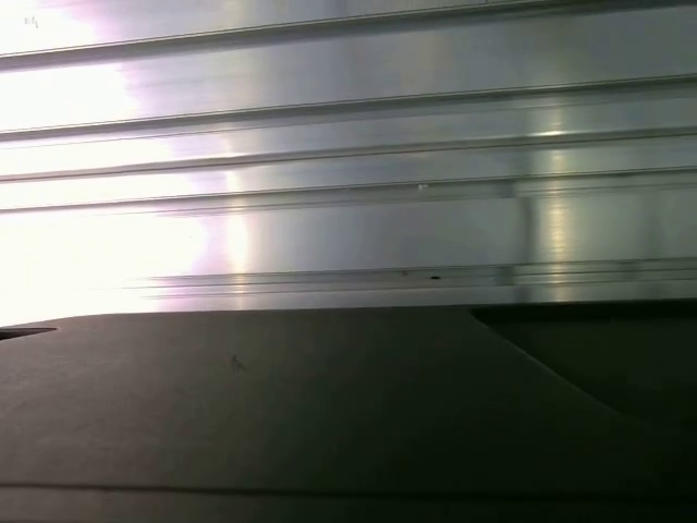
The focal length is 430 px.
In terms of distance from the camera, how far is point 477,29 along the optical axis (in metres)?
0.159

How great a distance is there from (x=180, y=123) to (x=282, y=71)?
4.5 cm

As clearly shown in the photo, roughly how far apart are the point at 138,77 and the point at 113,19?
23 millimetres

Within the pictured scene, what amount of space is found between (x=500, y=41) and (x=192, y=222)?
13.7 centimetres

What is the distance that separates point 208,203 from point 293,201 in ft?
0.112

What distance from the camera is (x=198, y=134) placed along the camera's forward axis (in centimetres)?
16.7

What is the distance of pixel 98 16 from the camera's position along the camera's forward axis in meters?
0.163

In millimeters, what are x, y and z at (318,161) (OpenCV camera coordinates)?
(-11, -41, 167)

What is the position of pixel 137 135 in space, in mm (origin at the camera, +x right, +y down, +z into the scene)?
(-82, -52, 168)

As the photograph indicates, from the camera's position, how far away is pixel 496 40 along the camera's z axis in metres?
0.159

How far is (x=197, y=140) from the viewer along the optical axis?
16.8 centimetres

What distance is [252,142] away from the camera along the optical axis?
0.167 metres

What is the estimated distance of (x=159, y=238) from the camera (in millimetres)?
174

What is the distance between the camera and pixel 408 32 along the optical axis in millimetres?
159
